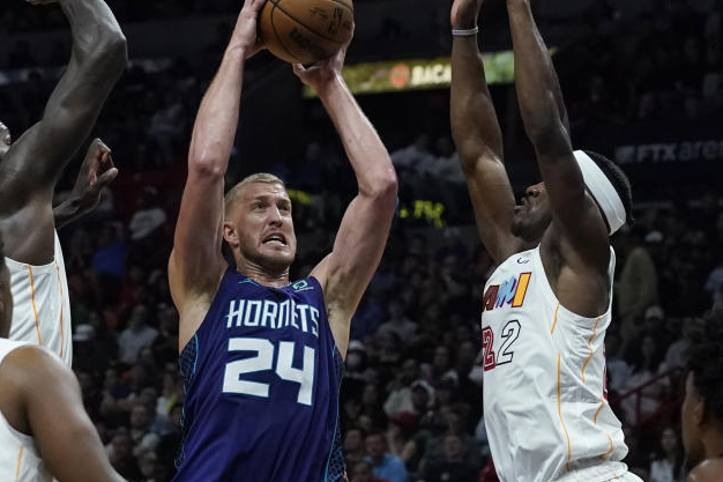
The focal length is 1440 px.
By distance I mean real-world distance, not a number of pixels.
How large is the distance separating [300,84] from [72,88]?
51.3 ft

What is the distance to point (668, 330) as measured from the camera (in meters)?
12.8

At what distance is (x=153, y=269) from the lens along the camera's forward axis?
1675cm

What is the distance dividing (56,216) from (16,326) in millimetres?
794

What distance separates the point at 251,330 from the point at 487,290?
126 cm

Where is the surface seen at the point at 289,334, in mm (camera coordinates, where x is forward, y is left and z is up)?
(4413, 222, -287)

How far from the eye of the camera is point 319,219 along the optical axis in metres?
16.4

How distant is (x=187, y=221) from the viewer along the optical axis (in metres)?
4.44

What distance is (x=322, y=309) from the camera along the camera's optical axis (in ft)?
15.0

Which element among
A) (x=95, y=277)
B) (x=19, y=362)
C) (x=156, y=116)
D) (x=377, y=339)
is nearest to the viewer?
(x=19, y=362)

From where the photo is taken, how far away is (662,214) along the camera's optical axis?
14549 mm

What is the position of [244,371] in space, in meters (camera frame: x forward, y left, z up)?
(4.33, 0.35, -0.39)

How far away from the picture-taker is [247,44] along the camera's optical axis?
15.7 ft

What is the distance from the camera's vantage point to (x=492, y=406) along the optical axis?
5135mm

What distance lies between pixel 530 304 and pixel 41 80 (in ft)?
56.0

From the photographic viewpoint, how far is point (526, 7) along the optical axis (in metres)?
5.33

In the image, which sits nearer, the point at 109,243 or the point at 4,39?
the point at 109,243

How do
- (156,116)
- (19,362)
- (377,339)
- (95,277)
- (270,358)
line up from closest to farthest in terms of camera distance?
1. (19,362)
2. (270,358)
3. (377,339)
4. (95,277)
5. (156,116)

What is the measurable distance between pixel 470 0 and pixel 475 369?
7266 mm

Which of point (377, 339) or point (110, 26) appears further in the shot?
point (377, 339)

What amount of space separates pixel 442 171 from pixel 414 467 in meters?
5.62

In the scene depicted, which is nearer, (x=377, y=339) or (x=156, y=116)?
(x=377, y=339)

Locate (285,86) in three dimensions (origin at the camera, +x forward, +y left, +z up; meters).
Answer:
(20.08, 1.06, 2.16)
